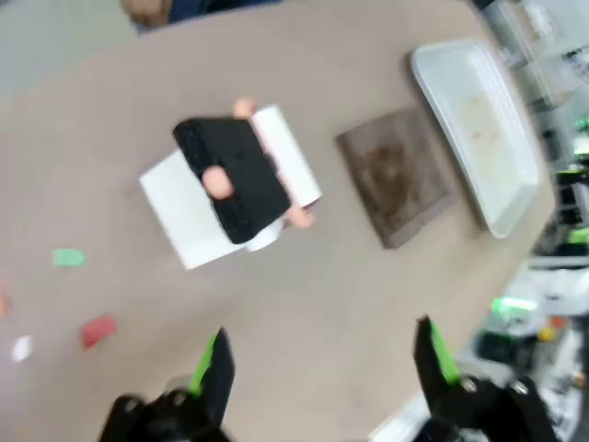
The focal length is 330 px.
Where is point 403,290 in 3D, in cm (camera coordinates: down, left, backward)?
(8.8, -15.0, -43.4)

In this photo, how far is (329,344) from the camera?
37.8 cm

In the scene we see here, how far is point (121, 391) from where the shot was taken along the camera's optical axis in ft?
0.907

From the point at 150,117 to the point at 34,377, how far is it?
11.67 inches

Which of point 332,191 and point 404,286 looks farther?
point 404,286

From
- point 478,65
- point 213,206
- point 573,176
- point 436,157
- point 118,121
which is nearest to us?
point 213,206

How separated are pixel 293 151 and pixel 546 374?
3.480ft

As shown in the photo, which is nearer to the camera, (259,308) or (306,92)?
(259,308)

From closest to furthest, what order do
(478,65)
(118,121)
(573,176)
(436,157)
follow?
(118,121) → (573,176) → (436,157) → (478,65)

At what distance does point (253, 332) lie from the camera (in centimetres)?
34.2

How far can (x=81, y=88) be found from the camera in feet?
0.911

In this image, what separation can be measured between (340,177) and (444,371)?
0.327m

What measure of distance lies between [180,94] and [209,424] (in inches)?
13.01

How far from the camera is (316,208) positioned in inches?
15.13

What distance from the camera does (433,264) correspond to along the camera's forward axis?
1.520 feet

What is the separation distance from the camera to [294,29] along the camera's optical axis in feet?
1.299

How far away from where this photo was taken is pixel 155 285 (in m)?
0.303

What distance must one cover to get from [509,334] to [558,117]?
4.096 ft

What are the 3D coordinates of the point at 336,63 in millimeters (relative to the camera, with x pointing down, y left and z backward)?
(-223, -58, -419)

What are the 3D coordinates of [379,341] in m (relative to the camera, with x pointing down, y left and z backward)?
(0.151, -0.113, -0.411)

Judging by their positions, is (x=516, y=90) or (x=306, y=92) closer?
(x=306, y=92)

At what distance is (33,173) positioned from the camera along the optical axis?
9.99 inches

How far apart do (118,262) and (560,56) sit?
1.989 meters
